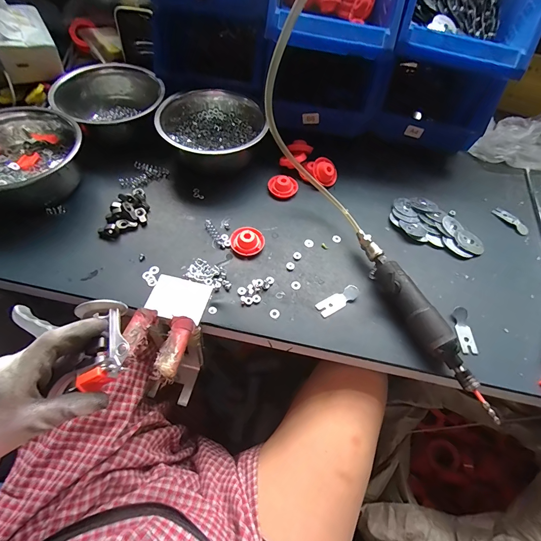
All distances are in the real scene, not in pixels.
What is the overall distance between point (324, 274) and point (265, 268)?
0.285 feet

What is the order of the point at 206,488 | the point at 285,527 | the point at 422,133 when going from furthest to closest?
the point at 422,133
the point at 206,488
the point at 285,527

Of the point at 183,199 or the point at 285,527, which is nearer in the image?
the point at 285,527

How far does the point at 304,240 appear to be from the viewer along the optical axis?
0.483 m

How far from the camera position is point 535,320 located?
0.435m

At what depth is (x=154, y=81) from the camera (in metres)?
0.527

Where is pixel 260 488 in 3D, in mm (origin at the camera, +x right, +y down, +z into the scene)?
(-13, 277, 394)

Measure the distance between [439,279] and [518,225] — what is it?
8.04 inches

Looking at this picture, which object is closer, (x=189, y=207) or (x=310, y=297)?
(x=310, y=297)

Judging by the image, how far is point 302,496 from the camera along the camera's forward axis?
1.226ft

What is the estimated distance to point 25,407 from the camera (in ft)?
0.811

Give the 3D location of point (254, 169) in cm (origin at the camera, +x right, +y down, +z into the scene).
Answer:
(-2.9, -17.6, 54.1)

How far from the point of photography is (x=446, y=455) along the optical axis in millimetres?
647

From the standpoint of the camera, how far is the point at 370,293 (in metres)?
0.439

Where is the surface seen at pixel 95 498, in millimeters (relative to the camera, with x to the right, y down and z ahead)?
(-201, 262, 355)

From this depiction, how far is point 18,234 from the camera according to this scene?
0.455 meters

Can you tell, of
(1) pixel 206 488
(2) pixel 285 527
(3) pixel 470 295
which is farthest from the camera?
(3) pixel 470 295

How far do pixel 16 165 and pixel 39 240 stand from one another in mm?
146

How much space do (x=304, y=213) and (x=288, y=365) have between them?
0.541m

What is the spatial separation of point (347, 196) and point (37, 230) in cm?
49.2

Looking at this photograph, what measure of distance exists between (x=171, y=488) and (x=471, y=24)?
824 millimetres

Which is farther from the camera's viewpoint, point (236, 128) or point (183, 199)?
point (236, 128)

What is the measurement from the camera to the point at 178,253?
45.1 cm
